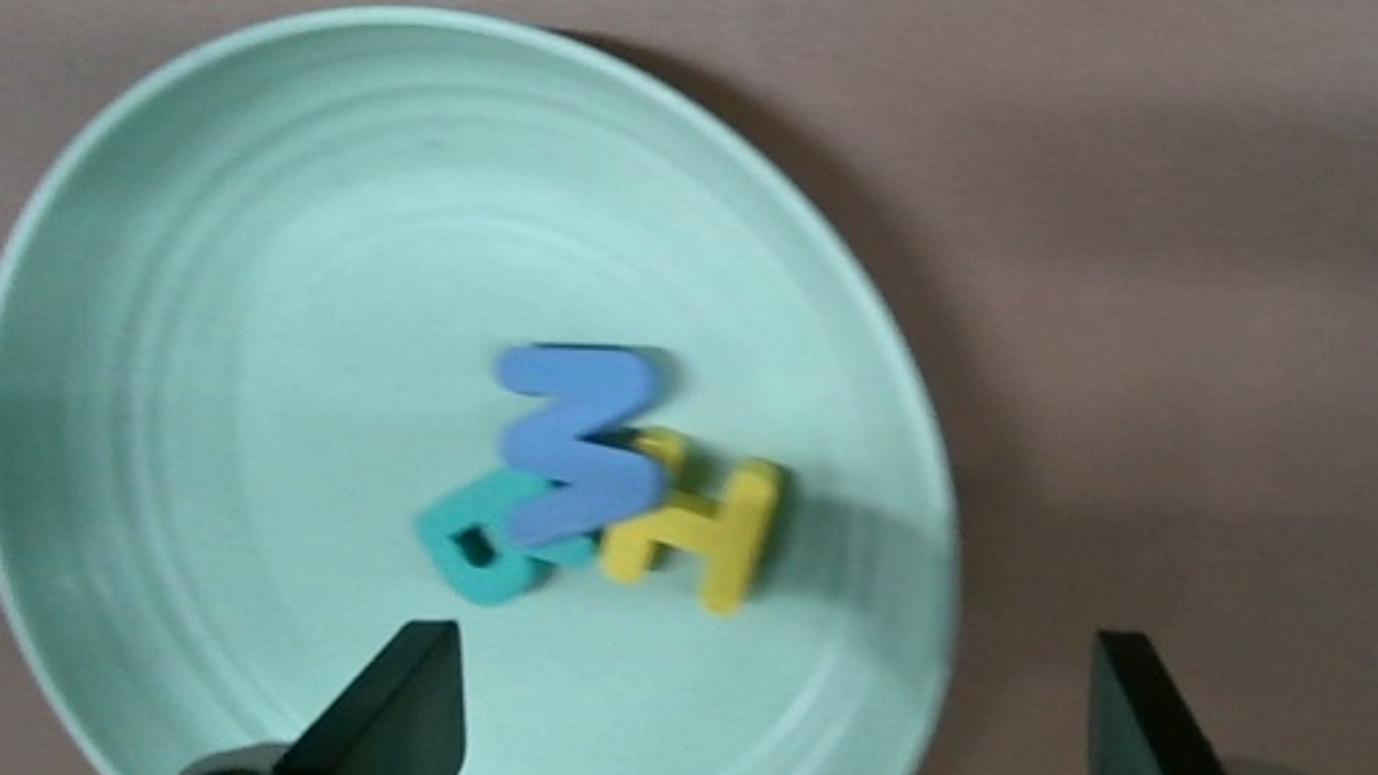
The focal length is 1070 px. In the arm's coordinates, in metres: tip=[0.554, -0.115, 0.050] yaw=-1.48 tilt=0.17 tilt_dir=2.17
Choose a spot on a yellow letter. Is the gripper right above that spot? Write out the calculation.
Yellow letter: pixel (698, 530)
Going straight down, the gripper lands at: (831, 550)
Error right in the picture ≈ -0.025 m
Error up in the picture ≈ 0.005 m
Picture right, in the arm's axes = (cos(yaw), sin(yaw)) = (cos(-1.48), sin(-1.48)) = (0.091, -0.996)
Picture up, in the arm's axes = (-sin(yaw), cos(yaw)) = (0.996, 0.091)
Move = error right × picture right + error up × picture up = -0.025 × (0.091, -0.996) + 0.005 × (0.996, 0.091) = (0.003, 0.025) m
Goal = tip + move = (0.554, -0.115) + (0.003, 0.025) = (0.557, -0.090) m
Distance to move = √(0.003² + 0.025²) = 0.025 m
Lined up (within 0.02 m)? 0.025 ≥ 0.02, so no
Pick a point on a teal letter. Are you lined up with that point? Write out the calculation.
Teal letter: pixel (480, 541)
Going straight down, the gripper lands at: (831, 550)
Error right in the picture ≈ -0.073 m
Error up in the picture ≈ -0.001 m
Picture right, in the arm's axes = (cos(yaw), sin(yaw)) = (cos(-1.48), sin(-1.48)) = (0.091, -0.996)
Picture up, in the arm's axes = (-sin(yaw), cos(yaw)) = (0.996, 0.091)
Move = error right × picture right + error up × picture up = -0.073 × (0.091, -0.996) + (-0.001) × (0.996, 0.091) = (-0.008, 0.073) m
Goal = tip + move = (0.554, -0.115) + (-0.008, 0.073) = (0.546, -0.042) m
Distance to move = √((-0.008)² + 0.073²) = 0.073 m
Lined up (within 0.02 m)? 0.073 ≥ 0.02, so no
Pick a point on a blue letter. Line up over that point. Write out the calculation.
Blue letter: pixel (577, 420)
Going straight down, the gripper lands at: (831, 550)
Error right in the picture ≈ -0.047 m
Error up in the picture ≈ 0.028 m
Picture right, in the arm's axes = (cos(yaw), sin(yaw)) = (cos(-1.48), sin(-1.48)) = (0.091, -0.996)
Picture up, in the arm's axes = (-sin(yaw), cos(yaw)) = (0.996, 0.091)
Move = error right × picture right + error up × picture up = -0.047 × (0.091, -0.996) + 0.028 × (0.996, 0.091) = (0.024, 0.049) m
Goal = tip + move = (0.554, -0.115) + (0.024, 0.049) = (0.578, -0.066) m
Distance to move = √(0.024² + 0.049²) = 0.055 m
Lined up before the move (within 0.02 m)? 0.055 ≥ 0.02, so no
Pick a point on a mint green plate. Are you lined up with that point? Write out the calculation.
Mint green plate: pixel (288, 268)
Going straight down, the gripper lands at: (831, 550)
Error right in the picture ≈ -0.113 m
Error up in the picture ≈ 0.056 m
Picture right, in the arm's axes = (cos(yaw), sin(yaw)) = (cos(-1.48), sin(-1.48)) = (0.091, -0.996)
Picture up, in the arm's axes = (-sin(yaw), cos(yaw)) = (0.996, 0.091)
Move = error right × picture right + error up × picture up = -0.113 × (0.091, -0.996) + 0.056 × (0.996, 0.091) = (0.045, 0.118) m
Goal = tip + move = (0.554, -0.115) + (0.045, 0.118) = (0.599, 0.003) m
Distance to move = √(0.045² + 0.118²) = 0.126 m
Lined up (within 0.02 m)? 0.126 ≥ 0.02, so no
